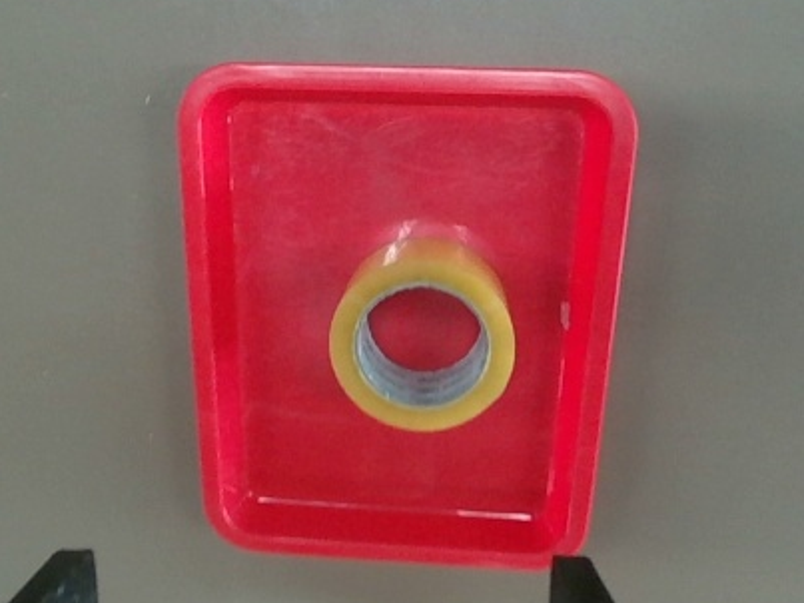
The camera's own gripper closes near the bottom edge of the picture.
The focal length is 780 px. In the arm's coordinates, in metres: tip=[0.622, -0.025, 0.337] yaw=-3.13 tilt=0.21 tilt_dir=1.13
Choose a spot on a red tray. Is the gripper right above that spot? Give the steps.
Red tray: at (312, 164)
Spot straight below the gripper: (408, 225)
Error right in the picture ~ -0.060 m
Error up in the picture ~ 0.039 m
Picture right, in the arm's axes = (cos(yaw), sin(yaw)) = (cos(-3.13), sin(-3.13)) = (-1.000, -0.012)
Picture up, in the arm's axes = (-sin(yaw), cos(yaw)) = (0.012, -1.000)
Move = error right * picture right + error up * picture up = -0.060 * (-1.000, -0.012) + 0.039 * (0.012, -1.000) = (0.060, -0.038) m
Goal = tip + move = (0.622, -0.025) + (0.060, -0.038) = (0.682, -0.063) m
Length of the move = sqrt(0.060**2 + (-0.038)**2) = 0.071 m
Lined up (within 0.02 m)? 0.071 >= 0.02, so no
